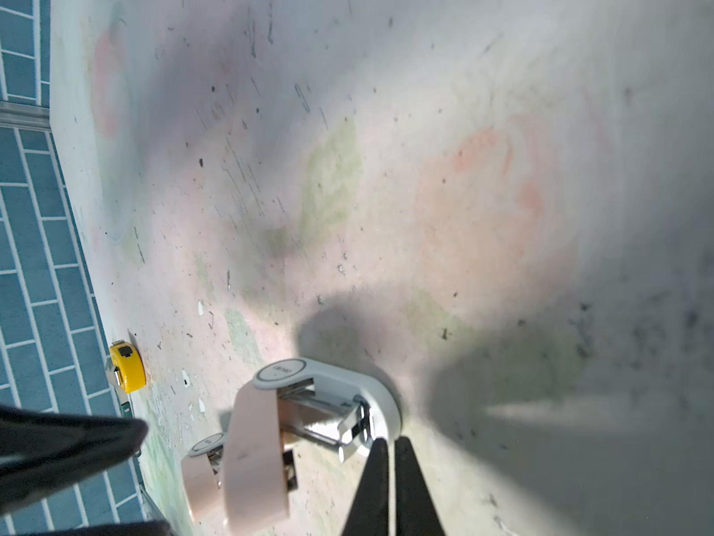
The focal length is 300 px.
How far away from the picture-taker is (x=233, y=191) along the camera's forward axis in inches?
6.77

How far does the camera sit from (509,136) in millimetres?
69

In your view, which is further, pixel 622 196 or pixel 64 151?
pixel 64 151

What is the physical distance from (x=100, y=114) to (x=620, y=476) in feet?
1.571

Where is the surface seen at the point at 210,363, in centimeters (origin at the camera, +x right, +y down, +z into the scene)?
(-11.1, 7.0, 24.2)

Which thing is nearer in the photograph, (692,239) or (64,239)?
(692,239)

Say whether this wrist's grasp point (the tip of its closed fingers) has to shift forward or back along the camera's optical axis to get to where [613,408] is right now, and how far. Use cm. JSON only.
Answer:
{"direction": "back", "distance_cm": 3.1}

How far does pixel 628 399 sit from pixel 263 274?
5.91 inches

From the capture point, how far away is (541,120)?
6.4 cm

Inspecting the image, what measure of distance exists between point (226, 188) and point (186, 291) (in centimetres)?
11.6

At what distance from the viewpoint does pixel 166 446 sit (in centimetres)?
41.9

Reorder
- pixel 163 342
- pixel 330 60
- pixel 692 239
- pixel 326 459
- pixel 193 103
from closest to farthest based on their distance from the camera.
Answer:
1. pixel 692 239
2. pixel 330 60
3. pixel 326 459
4. pixel 193 103
5. pixel 163 342

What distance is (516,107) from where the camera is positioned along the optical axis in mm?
68

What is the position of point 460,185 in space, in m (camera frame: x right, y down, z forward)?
(0.029, -0.021, 0.080)

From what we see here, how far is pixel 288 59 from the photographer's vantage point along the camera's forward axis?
0.404ft

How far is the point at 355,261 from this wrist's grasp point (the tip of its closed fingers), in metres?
0.060

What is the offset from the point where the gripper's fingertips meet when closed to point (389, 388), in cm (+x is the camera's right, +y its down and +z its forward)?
(0.4, -1.2, 1.8)

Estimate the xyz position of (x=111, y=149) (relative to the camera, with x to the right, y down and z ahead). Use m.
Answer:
(-0.252, -0.115, 0.347)

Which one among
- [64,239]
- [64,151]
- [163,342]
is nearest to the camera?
[163,342]

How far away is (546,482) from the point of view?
73mm

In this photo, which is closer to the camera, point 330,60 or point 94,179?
point 330,60

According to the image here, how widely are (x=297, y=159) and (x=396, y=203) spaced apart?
0.054 meters

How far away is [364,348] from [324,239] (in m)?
0.043

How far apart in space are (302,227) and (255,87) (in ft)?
0.209

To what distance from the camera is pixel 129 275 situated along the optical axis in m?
0.392

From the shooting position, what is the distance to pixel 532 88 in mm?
65

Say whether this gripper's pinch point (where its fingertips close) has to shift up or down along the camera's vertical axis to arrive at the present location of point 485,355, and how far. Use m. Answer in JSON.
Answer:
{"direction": "up", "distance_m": 0.031}
